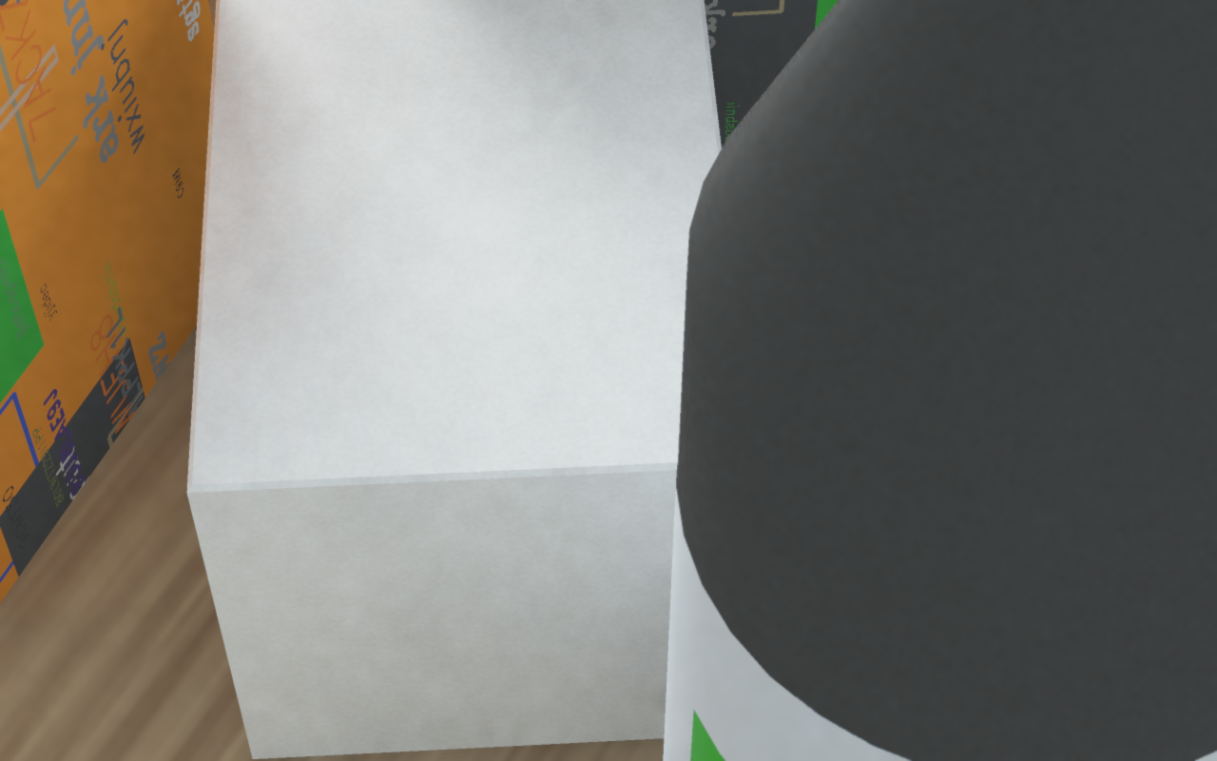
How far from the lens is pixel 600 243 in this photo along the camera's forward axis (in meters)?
0.371

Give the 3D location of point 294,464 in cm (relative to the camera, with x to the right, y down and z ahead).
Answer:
(-4.6, 1.2, 34.6)

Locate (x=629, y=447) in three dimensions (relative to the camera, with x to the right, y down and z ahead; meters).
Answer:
(0.003, 0.010, 0.348)

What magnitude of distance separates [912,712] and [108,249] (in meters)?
0.228

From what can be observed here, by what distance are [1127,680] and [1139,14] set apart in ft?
0.228

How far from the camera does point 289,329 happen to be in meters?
0.361

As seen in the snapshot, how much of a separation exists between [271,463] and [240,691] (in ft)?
0.197

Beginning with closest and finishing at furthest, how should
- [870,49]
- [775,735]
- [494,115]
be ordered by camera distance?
[870,49], [775,735], [494,115]

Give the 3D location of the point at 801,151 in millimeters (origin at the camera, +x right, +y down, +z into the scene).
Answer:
(18, -21, 215)

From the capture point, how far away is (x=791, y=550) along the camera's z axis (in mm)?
228

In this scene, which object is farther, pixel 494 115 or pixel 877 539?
pixel 494 115

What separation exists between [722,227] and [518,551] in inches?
5.56

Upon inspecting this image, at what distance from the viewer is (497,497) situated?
0.349 meters

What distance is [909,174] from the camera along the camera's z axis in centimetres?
20.2

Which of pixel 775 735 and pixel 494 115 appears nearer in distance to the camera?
pixel 775 735

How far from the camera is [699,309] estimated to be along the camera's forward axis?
23.0cm

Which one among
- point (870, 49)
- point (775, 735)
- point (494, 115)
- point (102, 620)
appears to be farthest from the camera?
point (102, 620)

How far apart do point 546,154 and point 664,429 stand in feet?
0.190

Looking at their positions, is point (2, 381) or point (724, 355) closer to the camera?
point (724, 355)

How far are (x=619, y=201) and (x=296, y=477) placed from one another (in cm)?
7.2

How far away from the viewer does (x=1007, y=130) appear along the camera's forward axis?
0.194 meters

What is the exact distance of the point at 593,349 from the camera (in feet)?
1.177

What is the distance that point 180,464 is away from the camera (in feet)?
1.468
